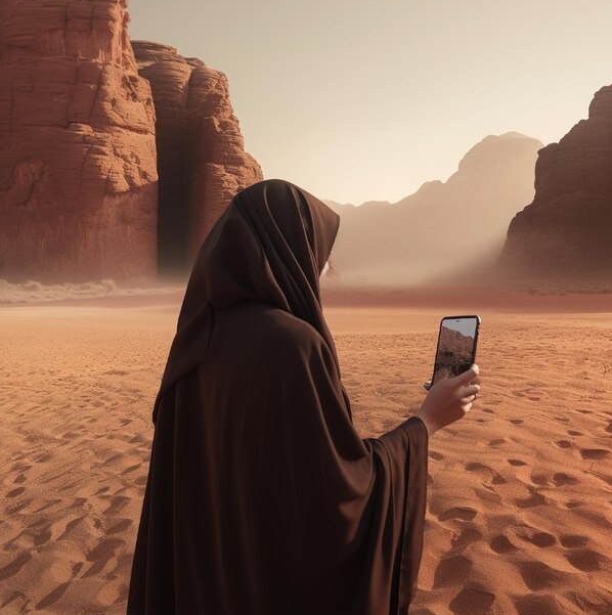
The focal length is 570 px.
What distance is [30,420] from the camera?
620 centimetres

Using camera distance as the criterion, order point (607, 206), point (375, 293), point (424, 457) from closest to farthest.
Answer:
point (424, 457) → point (375, 293) → point (607, 206)

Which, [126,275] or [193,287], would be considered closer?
[193,287]

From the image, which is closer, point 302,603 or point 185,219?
point 302,603

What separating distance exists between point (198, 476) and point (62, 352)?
35.7ft

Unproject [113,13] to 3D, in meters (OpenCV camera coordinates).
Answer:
(-10.53, -16.03, 31.30)

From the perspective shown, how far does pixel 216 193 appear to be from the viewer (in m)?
34.4

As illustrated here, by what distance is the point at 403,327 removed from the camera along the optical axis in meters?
16.5

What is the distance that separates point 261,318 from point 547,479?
305 cm

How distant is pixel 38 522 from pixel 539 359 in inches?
281

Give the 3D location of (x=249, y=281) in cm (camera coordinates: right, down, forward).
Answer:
(-15, -7, 156)

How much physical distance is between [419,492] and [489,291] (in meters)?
35.7

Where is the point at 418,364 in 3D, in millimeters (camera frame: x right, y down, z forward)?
(1681, 860, 8556)

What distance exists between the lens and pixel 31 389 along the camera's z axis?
25.7ft

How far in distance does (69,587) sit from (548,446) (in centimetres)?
338

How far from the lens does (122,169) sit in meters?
32.0

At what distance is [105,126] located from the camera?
31537 mm

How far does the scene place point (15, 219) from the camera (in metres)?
31.0

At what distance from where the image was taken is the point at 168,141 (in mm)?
38493

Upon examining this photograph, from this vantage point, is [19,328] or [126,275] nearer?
[19,328]

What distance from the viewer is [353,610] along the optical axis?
1513 mm

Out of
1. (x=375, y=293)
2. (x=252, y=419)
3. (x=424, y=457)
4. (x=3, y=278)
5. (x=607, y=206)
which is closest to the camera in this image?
(x=252, y=419)

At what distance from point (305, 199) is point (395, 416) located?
411 cm
